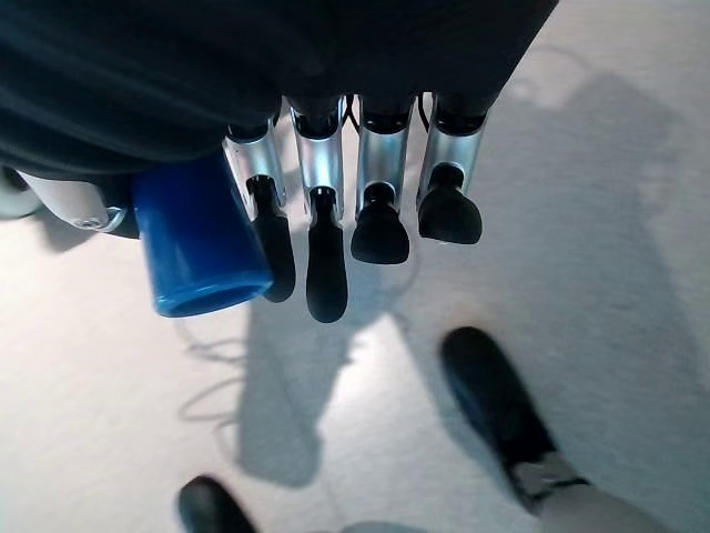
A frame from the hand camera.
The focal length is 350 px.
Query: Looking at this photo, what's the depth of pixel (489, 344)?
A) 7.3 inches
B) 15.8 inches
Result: B)
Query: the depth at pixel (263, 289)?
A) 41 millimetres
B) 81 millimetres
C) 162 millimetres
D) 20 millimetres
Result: B)
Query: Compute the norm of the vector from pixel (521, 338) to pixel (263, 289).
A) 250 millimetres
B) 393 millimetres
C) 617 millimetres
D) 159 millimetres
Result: B)
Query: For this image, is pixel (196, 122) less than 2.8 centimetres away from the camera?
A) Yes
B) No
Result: B)
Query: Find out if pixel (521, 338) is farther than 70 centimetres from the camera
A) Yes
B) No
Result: B)
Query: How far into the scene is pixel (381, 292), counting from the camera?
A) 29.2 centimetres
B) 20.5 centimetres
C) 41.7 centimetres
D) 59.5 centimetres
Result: C)
